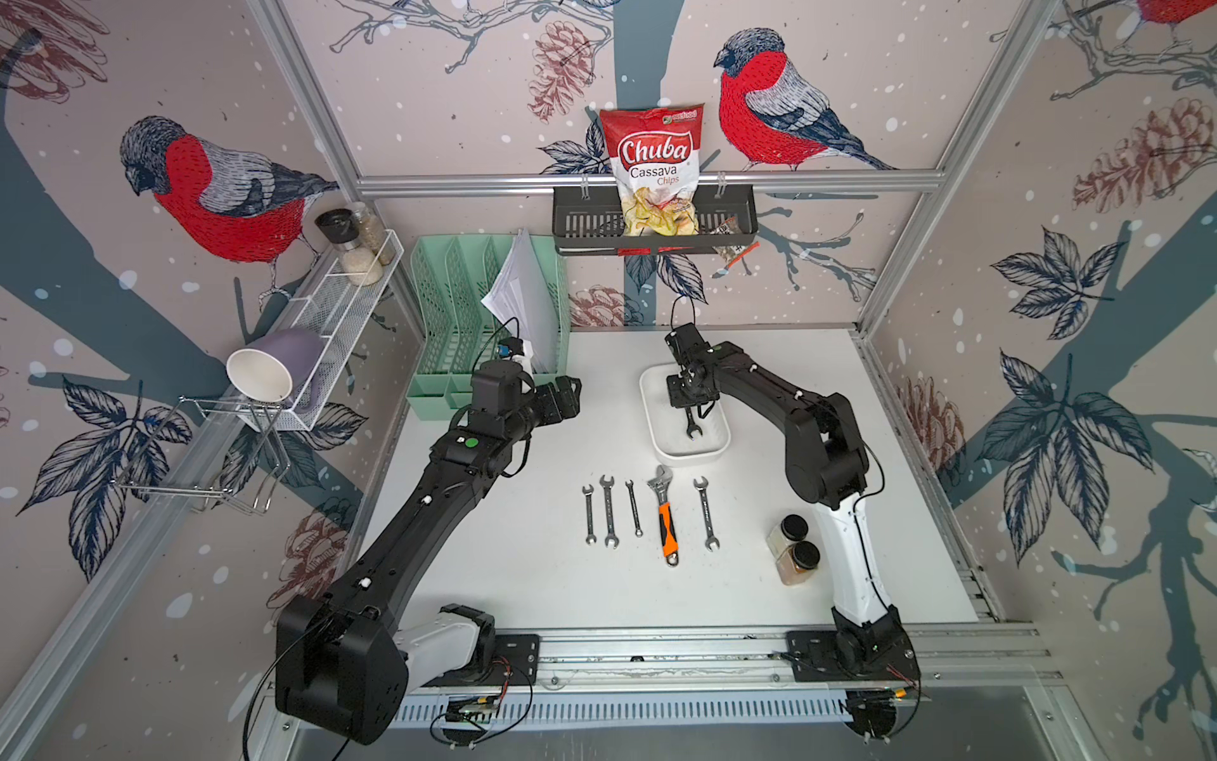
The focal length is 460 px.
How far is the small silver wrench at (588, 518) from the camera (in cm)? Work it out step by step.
Actual size: about 10.9 cm
Edge pixels: (587, 489), (590, 546)
Apparent size = sqrt((590 - 587)^2 + (546 - 489)^2) = 57 px
Depth = focal length * actual size / apparent size = 460 * 10.9 / 57 = 88.0 cm
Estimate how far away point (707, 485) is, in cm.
94.6
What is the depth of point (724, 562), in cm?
85.1
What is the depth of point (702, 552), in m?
0.864
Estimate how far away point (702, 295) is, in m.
1.231
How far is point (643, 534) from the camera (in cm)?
88.4
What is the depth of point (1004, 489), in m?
0.832
